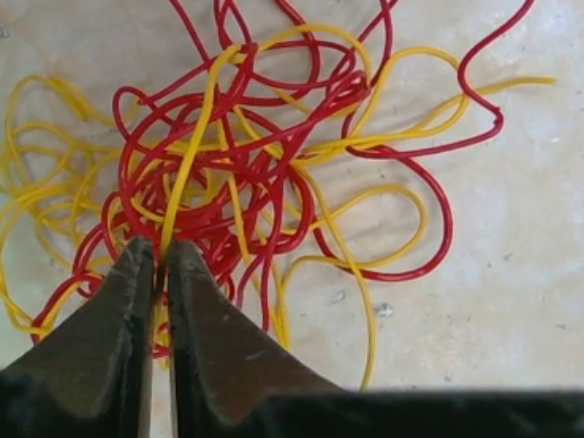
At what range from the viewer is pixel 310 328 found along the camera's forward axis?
26.0 cm

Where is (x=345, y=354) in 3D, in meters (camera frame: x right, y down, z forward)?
(0.018, 0.049, 0.262)

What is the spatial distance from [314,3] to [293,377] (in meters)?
0.18

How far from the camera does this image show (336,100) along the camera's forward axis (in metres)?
0.23

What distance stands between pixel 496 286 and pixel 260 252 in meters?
0.09

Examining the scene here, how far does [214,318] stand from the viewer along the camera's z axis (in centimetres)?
10.0

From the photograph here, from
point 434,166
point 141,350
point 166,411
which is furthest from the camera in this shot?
point 166,411

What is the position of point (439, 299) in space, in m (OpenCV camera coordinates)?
(0.050, 0.028, 0.257)

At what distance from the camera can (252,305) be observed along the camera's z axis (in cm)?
25.3

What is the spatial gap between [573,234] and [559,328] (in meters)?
0.03

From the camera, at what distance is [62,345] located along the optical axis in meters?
0.09

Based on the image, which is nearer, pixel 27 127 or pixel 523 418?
pixel 523 418

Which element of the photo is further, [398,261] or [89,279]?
[398,261]

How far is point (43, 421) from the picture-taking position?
0.04m

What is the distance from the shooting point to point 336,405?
36 millimetres

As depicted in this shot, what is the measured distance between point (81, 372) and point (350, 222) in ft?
0.58

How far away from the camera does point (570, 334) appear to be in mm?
260
